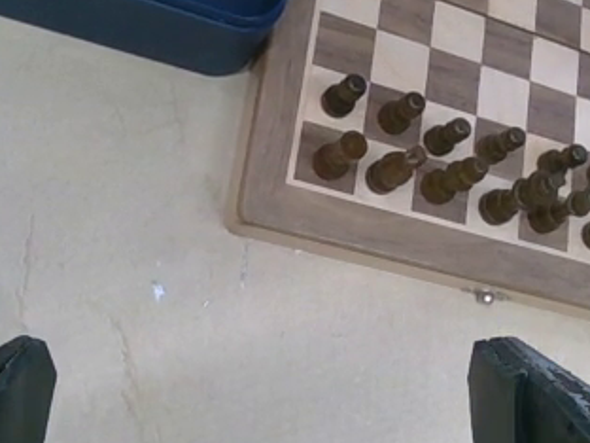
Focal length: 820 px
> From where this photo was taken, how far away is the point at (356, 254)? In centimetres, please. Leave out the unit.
39.2
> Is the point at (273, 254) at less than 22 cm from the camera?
no
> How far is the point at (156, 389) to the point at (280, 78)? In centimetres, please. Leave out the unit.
15.4
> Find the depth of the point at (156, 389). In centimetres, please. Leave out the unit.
36.1
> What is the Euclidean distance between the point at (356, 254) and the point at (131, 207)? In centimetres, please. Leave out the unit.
10.8
